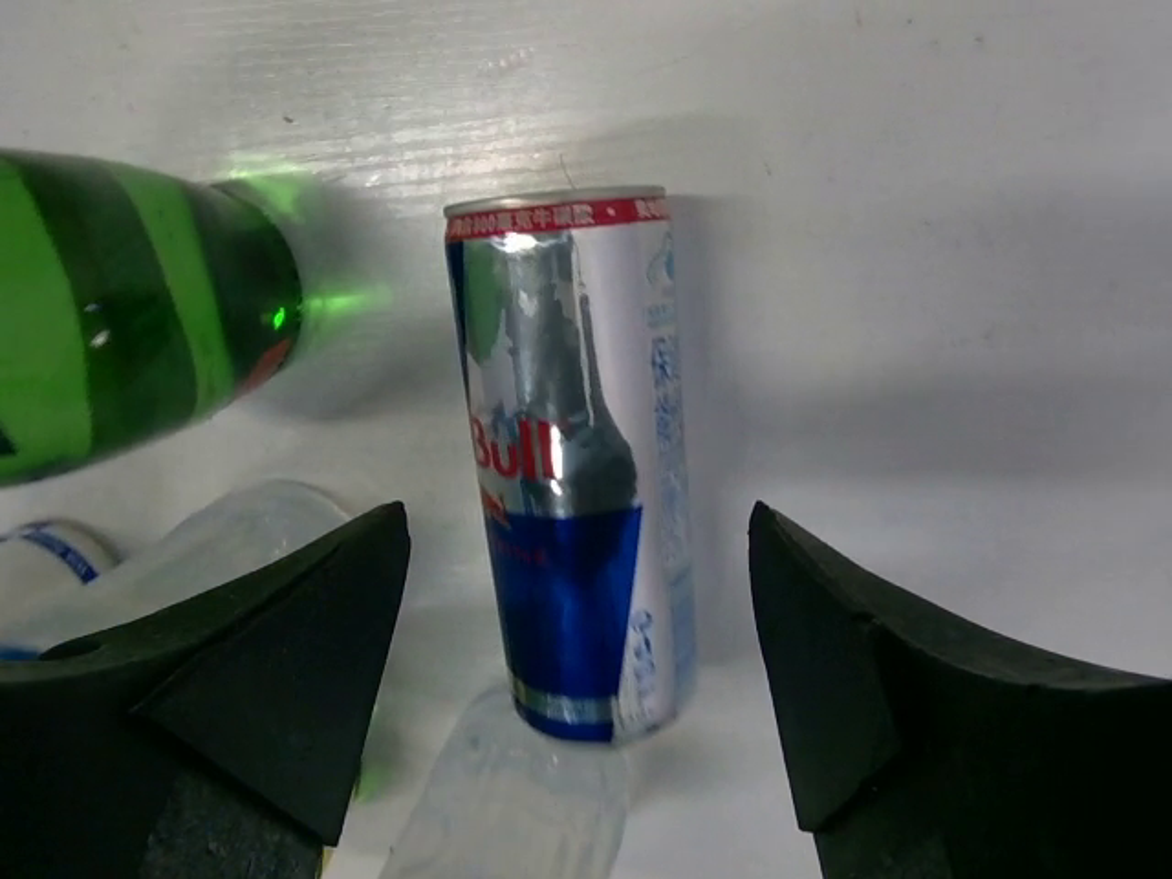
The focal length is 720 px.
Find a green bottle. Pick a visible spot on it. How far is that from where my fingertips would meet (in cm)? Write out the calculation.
Where the fingertips would meet: at (575, 525), depth ≈ 14.9 cm
Green bottle: at (152, 288), depth ≈ 15.1 cm
Forward = object depth - fingertip depth = 15.1 - 14.9 = 0.2 cm
Right of the fingertips ≈ -9.0 cm
Down from the fingertips ≈ -5.0 cm
Total distance = √(forward² + right² + down²) = √(0.2² + (-9.0)² + (-5.0)²) = 10.3 cm
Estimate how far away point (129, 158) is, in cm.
20.9
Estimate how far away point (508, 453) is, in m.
0.16
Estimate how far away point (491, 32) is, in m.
0.18
